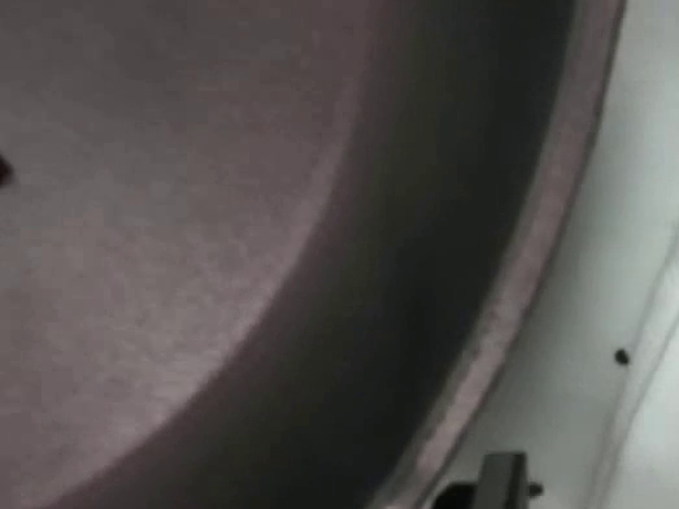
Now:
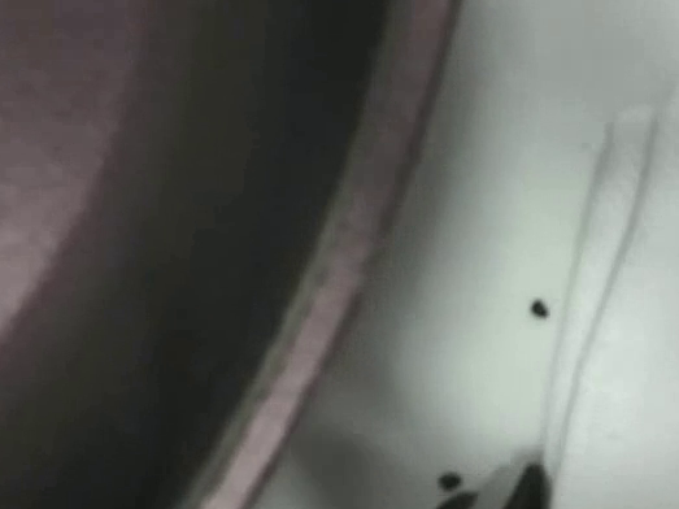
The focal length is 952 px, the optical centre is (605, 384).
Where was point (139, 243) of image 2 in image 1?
[335, 295]
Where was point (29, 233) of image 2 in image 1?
[255, 281]
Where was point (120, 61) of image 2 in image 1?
[332, 154]
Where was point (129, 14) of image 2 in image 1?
[342, 119]
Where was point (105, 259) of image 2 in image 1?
[309, 305]
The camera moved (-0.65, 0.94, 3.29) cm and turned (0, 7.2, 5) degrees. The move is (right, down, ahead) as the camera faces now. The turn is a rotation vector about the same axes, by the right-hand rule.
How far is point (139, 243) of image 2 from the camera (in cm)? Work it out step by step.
In image 1: (335, 295)
Lens distortion: small
Corrected for the turn = (335, 295) rotated by (0, -7.2, -5) degrees = (193, 321)
Shift in y = 321 - 243 = 78 px
Pixels from centre = 321 - 384 = -63 px
Depth = (focal length * move down - pixels from centre * move ahead) / shift = (952 * 0.94 - (-63) * 3.29) / 78 = (894.88 - (-207.27)) / 78 = 1102.15 / 78 = 14.1 cm
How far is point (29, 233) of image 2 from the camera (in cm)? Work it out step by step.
In image 1: (255, 281)
Lens distortion: small
Corrected for the turn = (255, 281) rotated by (0, -7.2, -5) degrees = (104, 313)
Shift in y = 313 - 233 = 80 px
Pixels from centre = 313 - 384 = -71 px
Depth = (focal length * move down - pixels from centre * move ahead) / shift = (952 * 0.94 - (-71) * 3.29) / 80 = (894.88 - (-233.59)) / 80 = 1128.47 / 80 = 14.1 cm
